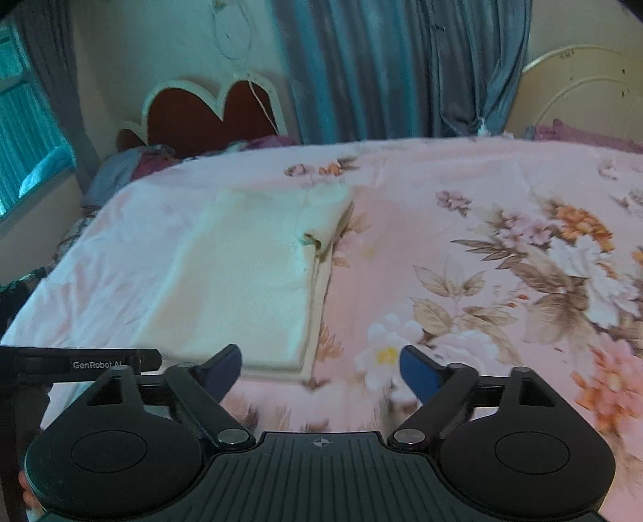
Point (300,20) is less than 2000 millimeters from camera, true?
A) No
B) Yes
B)
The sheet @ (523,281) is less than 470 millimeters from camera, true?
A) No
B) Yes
B)
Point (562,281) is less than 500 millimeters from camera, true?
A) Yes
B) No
A)
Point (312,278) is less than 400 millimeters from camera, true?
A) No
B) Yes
B)
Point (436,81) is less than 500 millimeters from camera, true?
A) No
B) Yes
A)
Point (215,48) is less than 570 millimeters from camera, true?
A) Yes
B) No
B)
